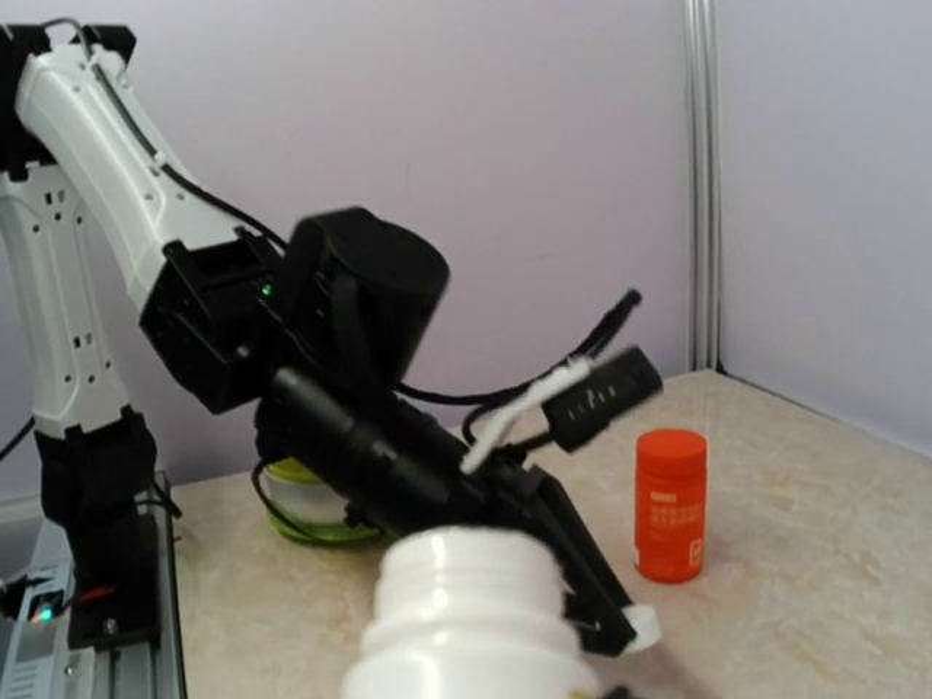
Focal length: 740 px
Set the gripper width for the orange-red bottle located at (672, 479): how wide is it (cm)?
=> Probably around 5.1 centimeters.
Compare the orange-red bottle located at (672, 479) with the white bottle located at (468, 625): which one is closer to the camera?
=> The white bottle is nearer the lens.
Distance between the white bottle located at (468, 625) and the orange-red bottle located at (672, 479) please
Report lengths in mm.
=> Close to 457 millimeters.
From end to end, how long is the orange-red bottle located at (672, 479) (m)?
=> Roughly 0.114 meters.
